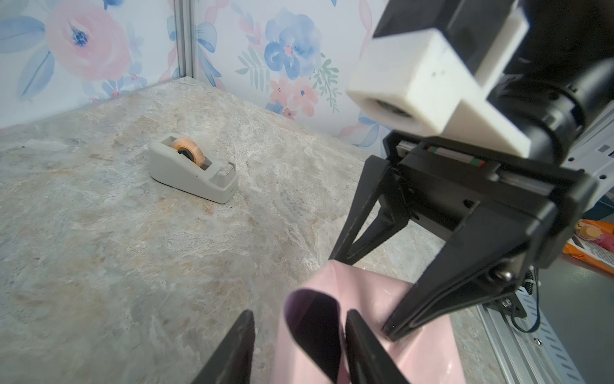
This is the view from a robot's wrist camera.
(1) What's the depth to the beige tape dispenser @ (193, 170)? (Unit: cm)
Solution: That's 29.7 centimetres.
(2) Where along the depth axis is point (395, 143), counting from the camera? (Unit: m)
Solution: Its depth is about 0.157 metres.
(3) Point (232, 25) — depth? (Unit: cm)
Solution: Approximately 55.6 centimetres.
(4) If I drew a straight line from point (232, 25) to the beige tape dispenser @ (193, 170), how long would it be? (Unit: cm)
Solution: approx 46.1 centimetres
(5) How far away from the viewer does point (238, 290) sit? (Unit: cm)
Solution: Depth: 24.1 centimetres.
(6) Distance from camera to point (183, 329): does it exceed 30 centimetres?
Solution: nope
